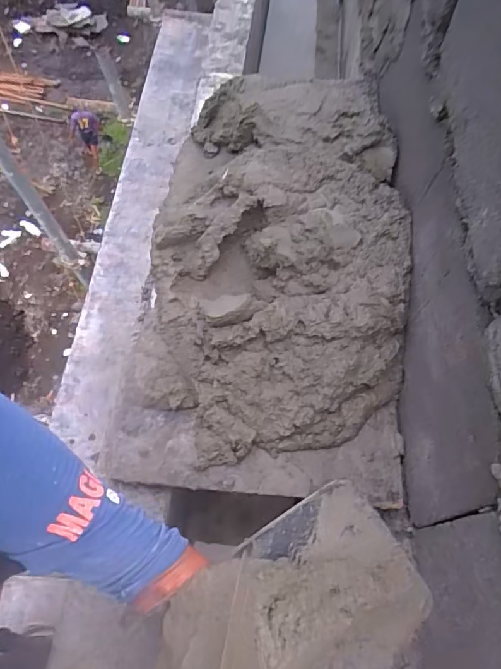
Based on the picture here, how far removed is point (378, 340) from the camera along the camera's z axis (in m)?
0.579

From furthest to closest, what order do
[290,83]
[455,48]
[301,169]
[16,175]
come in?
[16,175] → [290,83] → [301,169] → [455,48]

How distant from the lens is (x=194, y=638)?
0.349 metres

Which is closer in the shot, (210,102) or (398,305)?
(398,305)

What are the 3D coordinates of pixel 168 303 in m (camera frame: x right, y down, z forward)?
(-0.109, -0.041, 0.631)

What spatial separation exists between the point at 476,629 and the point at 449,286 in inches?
12.67

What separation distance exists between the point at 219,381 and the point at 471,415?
0.906ft

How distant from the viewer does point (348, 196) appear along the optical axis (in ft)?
2.140

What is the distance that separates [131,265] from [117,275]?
0.200 feet

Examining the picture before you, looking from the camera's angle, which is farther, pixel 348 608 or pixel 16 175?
pixel 16 175

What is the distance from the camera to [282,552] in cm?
40.3

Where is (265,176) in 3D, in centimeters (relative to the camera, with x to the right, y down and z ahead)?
(2.1, -21.9, 66.3)

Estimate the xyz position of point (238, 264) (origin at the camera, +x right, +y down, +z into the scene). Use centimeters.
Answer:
(-1.8, -10.1, 69.3)

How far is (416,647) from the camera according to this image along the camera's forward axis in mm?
482

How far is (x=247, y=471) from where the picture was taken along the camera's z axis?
0.561 metres

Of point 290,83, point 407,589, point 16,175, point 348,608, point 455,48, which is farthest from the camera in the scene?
point 16,175

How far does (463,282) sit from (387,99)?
48.1 centimetres

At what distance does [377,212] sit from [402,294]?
124 millimetres

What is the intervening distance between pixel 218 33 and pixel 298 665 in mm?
1086

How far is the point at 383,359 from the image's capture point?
0.580 m

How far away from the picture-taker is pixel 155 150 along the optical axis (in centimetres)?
188.5

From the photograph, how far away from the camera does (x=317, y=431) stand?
0.563m

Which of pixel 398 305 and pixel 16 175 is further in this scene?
pixel 16 175
